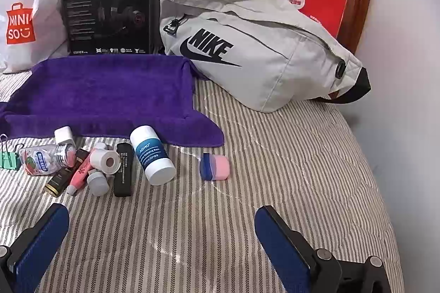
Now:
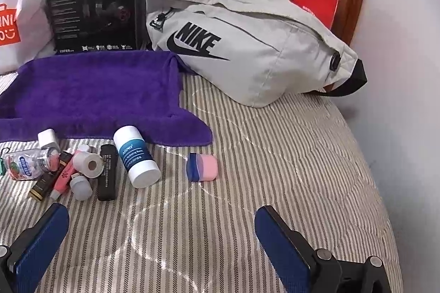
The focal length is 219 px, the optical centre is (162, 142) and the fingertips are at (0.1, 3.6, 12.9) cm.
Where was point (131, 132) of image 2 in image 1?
[147, 132]
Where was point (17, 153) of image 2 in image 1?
[34, 149]
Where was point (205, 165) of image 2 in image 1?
[218, 165]
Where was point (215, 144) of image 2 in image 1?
[226, 146]
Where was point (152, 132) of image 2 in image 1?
[166, 133]
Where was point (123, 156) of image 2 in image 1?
[140, 154]
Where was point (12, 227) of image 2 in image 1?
[26, 221]
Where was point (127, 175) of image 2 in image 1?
[144, 172]
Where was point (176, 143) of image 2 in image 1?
[190, 144]
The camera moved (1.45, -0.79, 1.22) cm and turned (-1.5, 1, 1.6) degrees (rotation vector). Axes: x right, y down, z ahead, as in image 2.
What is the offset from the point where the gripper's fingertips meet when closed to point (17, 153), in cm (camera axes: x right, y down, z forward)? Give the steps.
Match in image 1: (34, 149)
Lens distortion: too large to triangulate
Depth ≈ 23.8 cm
Right of the camera ≈ -18.8 cm
Down from the camera ≈ 1.4 cm
From the fingertips = (right, down, depth) - fingertips = (-18.8, 1.4, 23.8) - (0.1, 3.6, 12.9) = (-18.9, -2.2, 10.9) cm
Between the fingers? no
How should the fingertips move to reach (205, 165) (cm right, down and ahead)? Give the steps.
Match in image 1: (218, 165)
Lens distortion: small
Corrected for the turn = (218, 165) rotated by (1.5, -1, -1.6) degrees = (214, 158)
Disparity in x = 214 - 205 = 9 px, too small to triangulate
Depth ≈ 25.9 cm
Right of the camera = (x - centre x) × depth / focal length = (205 - 162) × 25.9 / 219 = 5.1 cm
Down from the camera = (y - centre y) × depth / focal length = (165 - 142) × 25.9 / 219 = 2.7 cm
From the fingertips = (right, down, depth) - fingertips = (5.1, 2.7, 25.9) - (0.1, 3.6, 12.9) = (5.0, -0.9, 13.0) cm
Between the fingers? no
